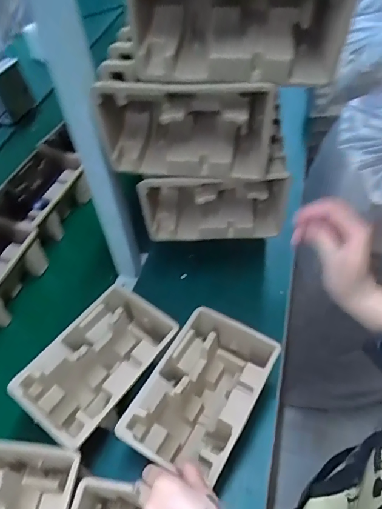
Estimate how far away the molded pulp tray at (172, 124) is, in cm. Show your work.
Edges: (100, 129), (271, 132)
True size ≈ 22.7 cm
Size in pixels = √((271 - 100)² + (132 - 129)²) = 171 px
Focal length ≈ 390 px
Distance from the camera = focal length × true size / size in pixels = 390 × 22.7 / 171 = 51.8 cm
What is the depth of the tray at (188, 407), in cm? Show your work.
Edges: (232, 318), (158, 465)
True size ≈ 24.6 cm
Size in pixels = √((232 - 158)² + (465 - 318)²) = 165 px
Distance from the camera = focal length × true size / size in pixels = 390 × 24.6 / 165 = 58.1 cm
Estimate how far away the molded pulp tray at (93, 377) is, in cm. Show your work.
Edges: (146, 300), (37, 424)
True size ≈ 26.1 cm
Size in pixels = √((146 - 37)² + (424 - 300)²) = 165 px
Distance from the camera = focal length × true size / size in pixels = 390 × 26.1 / 165 = 61.7 cm
